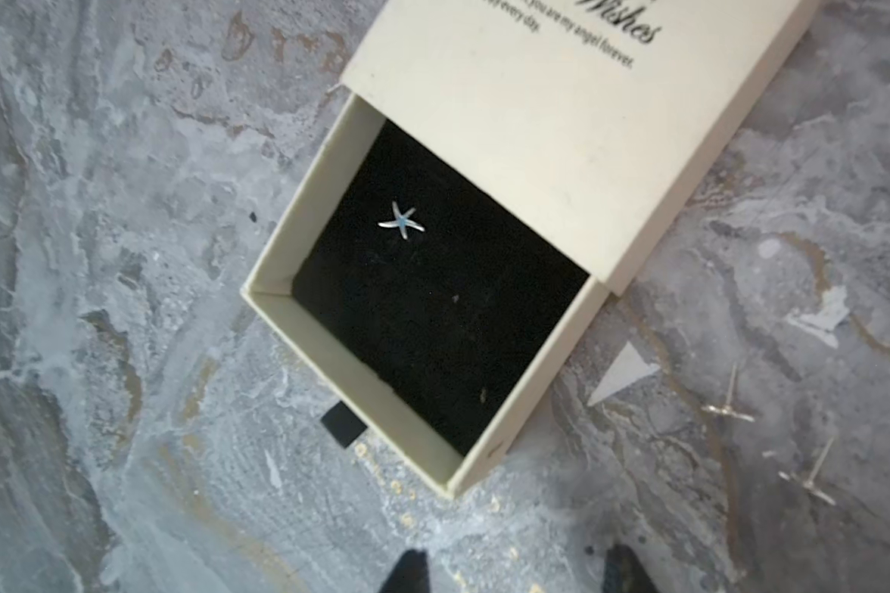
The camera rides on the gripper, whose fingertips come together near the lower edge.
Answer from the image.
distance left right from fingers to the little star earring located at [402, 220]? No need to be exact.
left: 34 mm
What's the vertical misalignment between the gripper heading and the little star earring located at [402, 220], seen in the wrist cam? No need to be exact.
up: 41 mm
